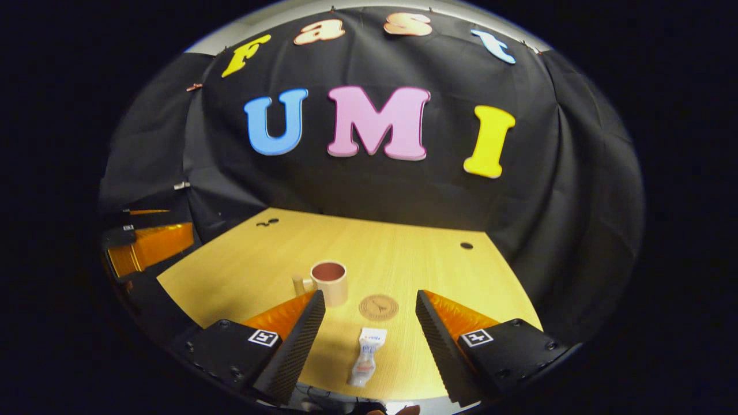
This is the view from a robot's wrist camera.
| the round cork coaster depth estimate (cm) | 37.9 |
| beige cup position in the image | (330, 282) |
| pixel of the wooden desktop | (403, 259) |
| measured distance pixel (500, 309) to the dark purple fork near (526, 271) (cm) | not in this picture |
